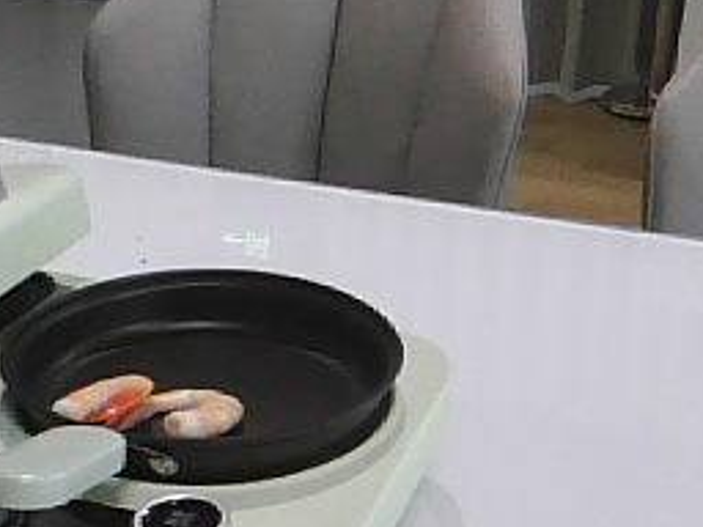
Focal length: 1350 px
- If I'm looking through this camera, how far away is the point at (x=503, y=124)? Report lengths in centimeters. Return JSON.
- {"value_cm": 128.9}
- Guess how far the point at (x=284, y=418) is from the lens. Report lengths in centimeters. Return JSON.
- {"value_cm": 54.8}
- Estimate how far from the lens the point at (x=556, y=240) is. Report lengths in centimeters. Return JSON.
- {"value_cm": 91.1}
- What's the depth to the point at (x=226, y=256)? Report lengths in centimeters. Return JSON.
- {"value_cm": 86.4}
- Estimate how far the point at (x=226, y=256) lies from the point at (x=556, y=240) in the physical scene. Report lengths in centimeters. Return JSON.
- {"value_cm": 22.2}
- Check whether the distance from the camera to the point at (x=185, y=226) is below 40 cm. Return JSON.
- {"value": false}
